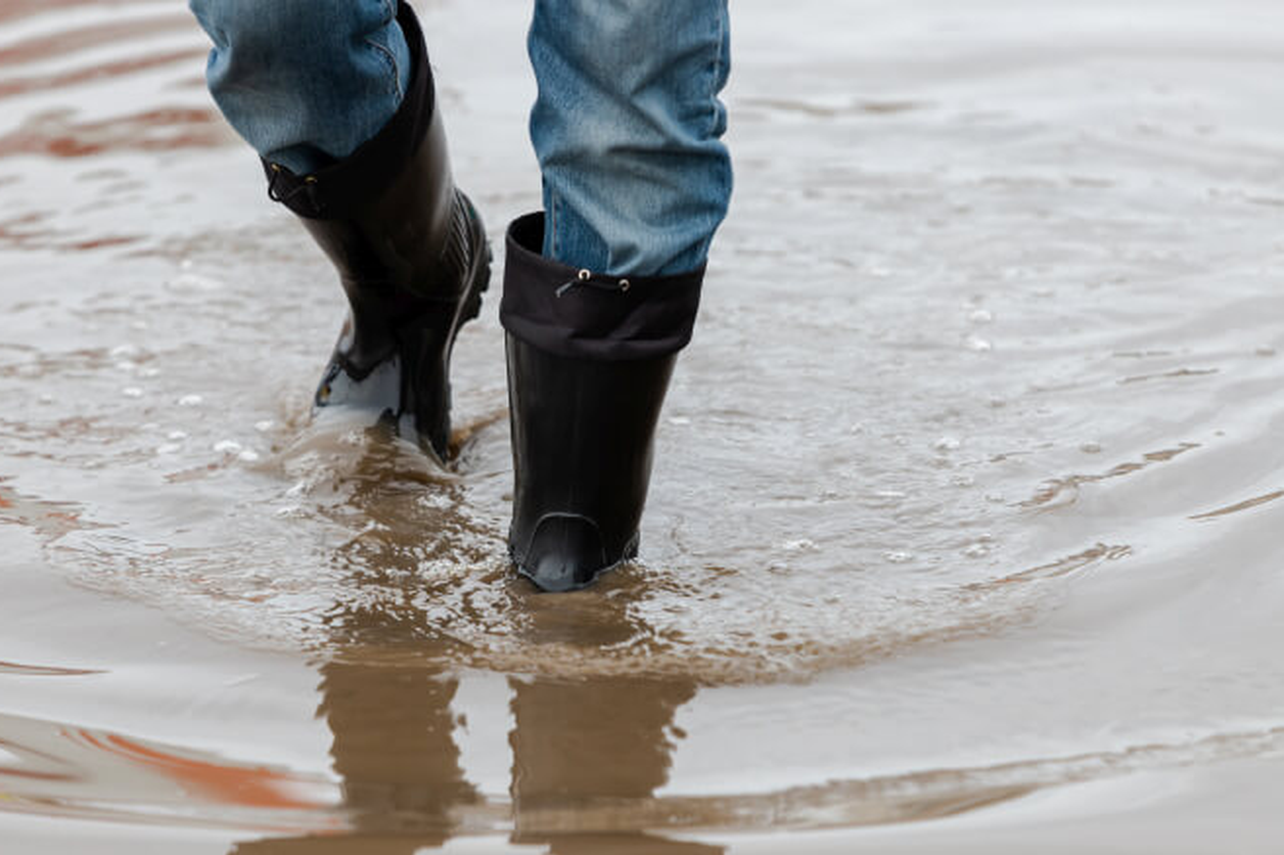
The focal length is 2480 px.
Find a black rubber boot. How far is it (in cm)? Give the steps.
Position in the image: (584, 405)
Endpoints: (541, 218), (572, 589)
Size in pixels = √((572 - 541)² + (589 - 218)²) = 372 px
Actual size ≈ 31.2 cm
Depth = focal length × actual size / size in pixels = 2480 × 31.2 / 372 = 208.0 cm
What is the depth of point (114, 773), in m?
1.86
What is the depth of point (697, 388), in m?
2.59
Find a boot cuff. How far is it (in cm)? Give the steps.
Position in the image: (592, 304)
Endpoints: (505, 282), (691, 331)
Size in pixels = √((691 - 505)² + (331 - 282)²) = 192 px
Actual size ≈ 15.7 cm
Depth = focal length × actual size / size in pixels = 2480 × 15.7 / 192 = 202.8 cm
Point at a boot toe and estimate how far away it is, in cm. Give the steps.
Position in the image: (564, 552)
Endpoints: (517, 566), (603, 540)
Size in pixels = √((603 - 517)² + (566 - 540)²) = 90 px
Actual size ≈ 7.7 cm
Depth = focal length × actual size / size in pixels = 2480 × 7.7 / 90 = 212.2 cm
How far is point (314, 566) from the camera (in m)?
2.18
